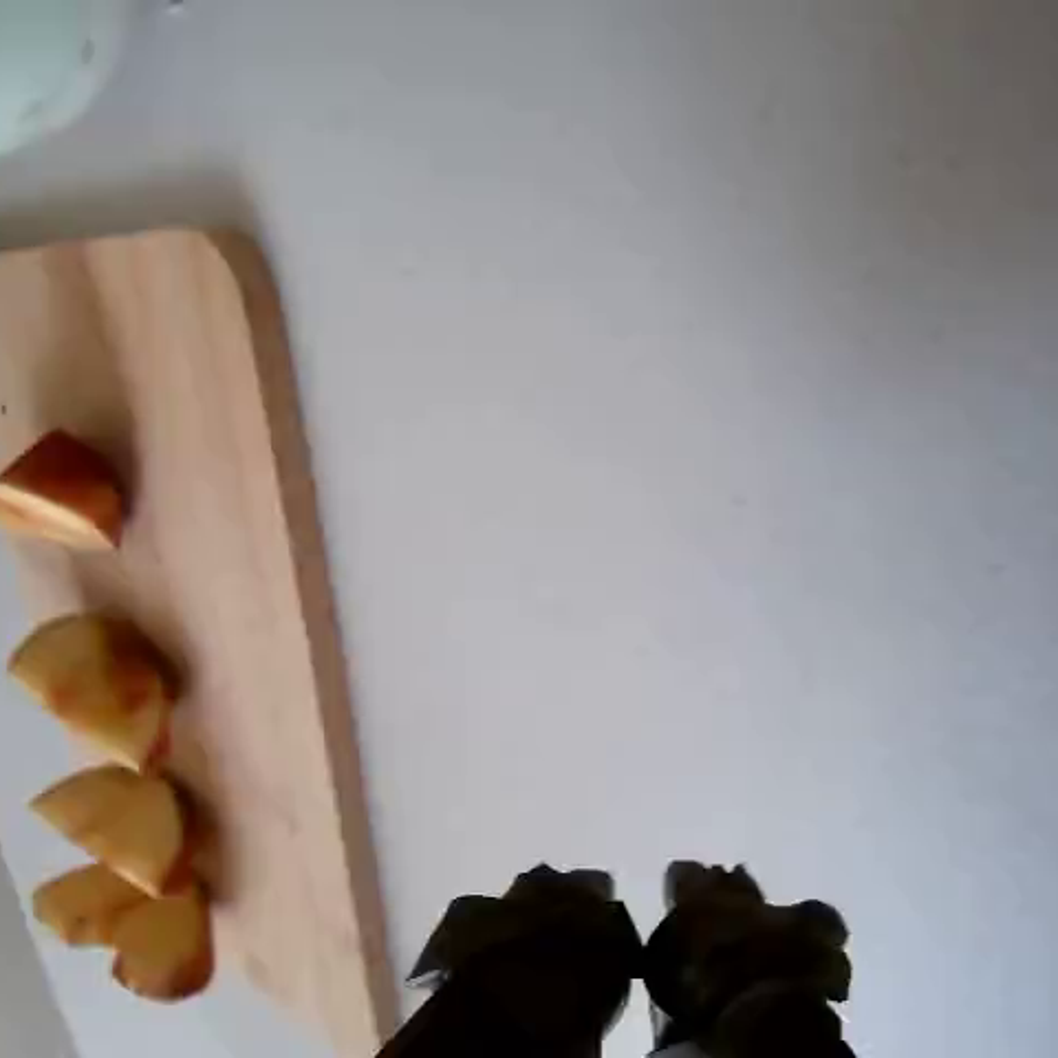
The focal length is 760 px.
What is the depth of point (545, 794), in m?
0.173
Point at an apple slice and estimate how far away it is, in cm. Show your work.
Location: (58, 494)
Edge pixels: (47, 538), (71, 437)
Size in the image = √((71 - 47)² + (538 - 437)²) = 104 px
Actual size ≈ 2.9 cm
Depth = focal length · actual size / size in the image = 760 · 2.9 / 104 = 21.2 cm
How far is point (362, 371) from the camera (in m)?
0.158
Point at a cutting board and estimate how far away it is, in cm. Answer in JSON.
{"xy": [142, 342], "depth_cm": 18.5}
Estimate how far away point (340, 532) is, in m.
0.180
